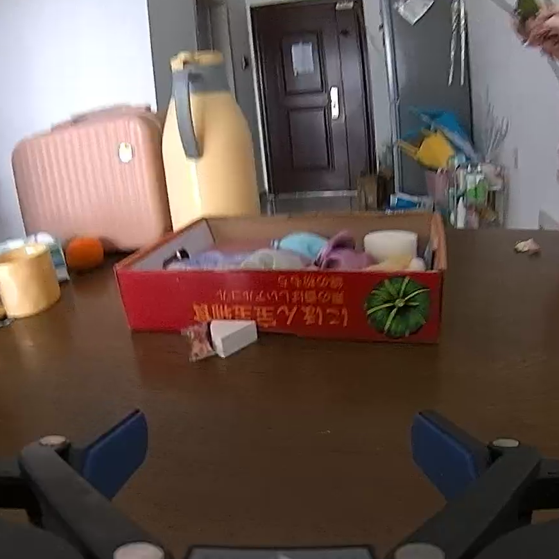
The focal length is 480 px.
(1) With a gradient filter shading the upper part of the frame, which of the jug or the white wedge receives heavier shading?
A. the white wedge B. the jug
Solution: B
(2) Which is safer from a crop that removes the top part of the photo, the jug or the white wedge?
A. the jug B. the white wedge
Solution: B
